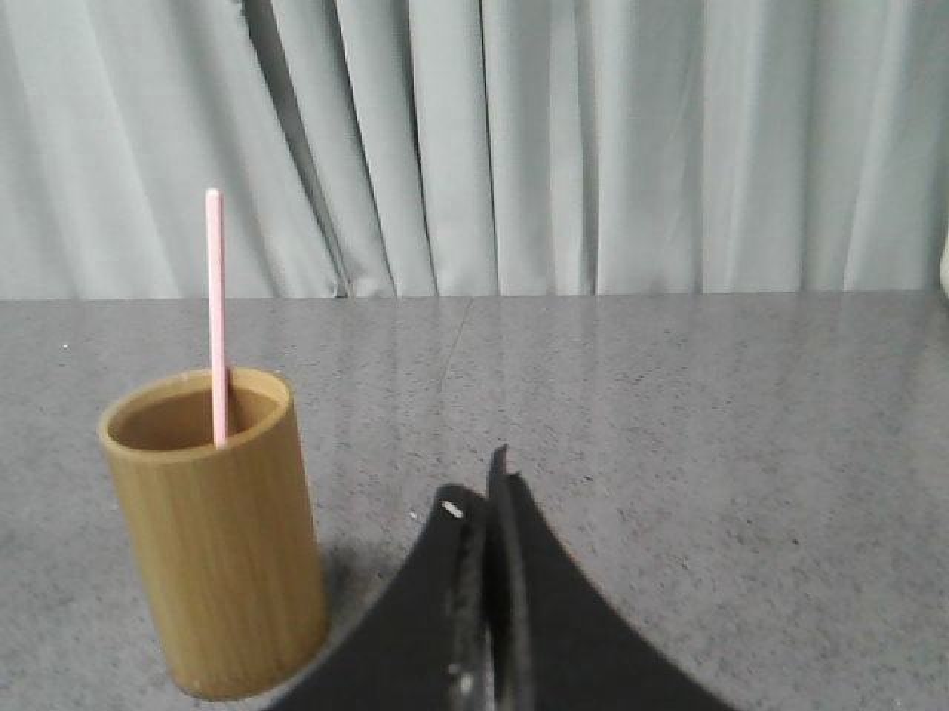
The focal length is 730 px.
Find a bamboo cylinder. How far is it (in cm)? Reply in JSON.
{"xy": [218, 519], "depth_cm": 30.4}
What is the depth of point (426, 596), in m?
0.080
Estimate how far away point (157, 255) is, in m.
0.864
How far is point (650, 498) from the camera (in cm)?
45.8
